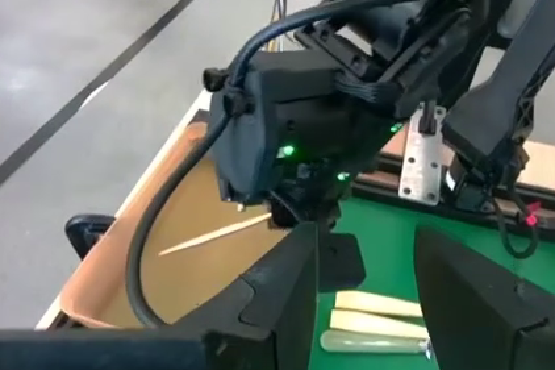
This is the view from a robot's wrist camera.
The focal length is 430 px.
Q: I need the approach-axis distance from the fingertips to the shorter handle at pixel [341, 341].
A: 23.6 centimeters
Q: In the image, to point at the shorter handle at pixel [341, 341], up or down for the end effector?
A: Down
